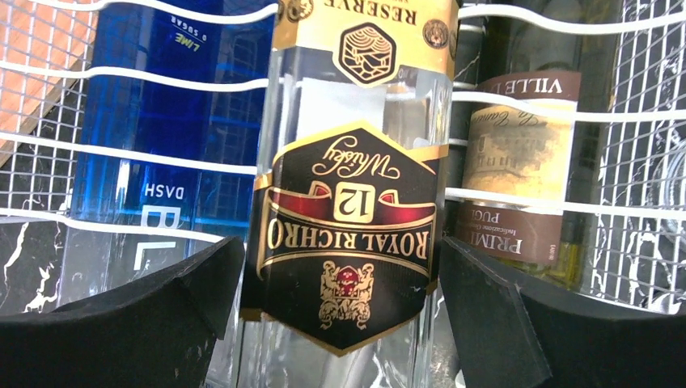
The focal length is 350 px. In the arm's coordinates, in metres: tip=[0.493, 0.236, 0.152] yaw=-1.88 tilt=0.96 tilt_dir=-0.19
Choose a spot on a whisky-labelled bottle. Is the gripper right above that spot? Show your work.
Whisky-labelled bottle: at (348, 162)
Spot straight below the gripper: (339, 242)
Gap right in the picture: about 0.009 m
Gap up in the picture: about 0.027 m
Picture right, in the arm's axes = (cos(yaw), sin(yaw)) = (cos(-1.88), sin(-1.88)) = (-0.304, -0.953)
Picture up, in the arm's axes = (-sin(yaw), cos(yaw)) = (0.953, -0.304)
Move = gap right * picture right + gap up * picture up = 0.009 * (-0.304, -0.953) + 0.027 * (0.953, -0.304) = (0.023, -0.017) m
Target = tip + move = (0.493, 0.236) + (0.023, -0.017) = (0.516, 0.219) m
Length of the move = sqrt(0.023^2 + (-0.017)^2) = 0.029 m
Lined up (within 0.02 m)? 0.029 >= 0.02, so no
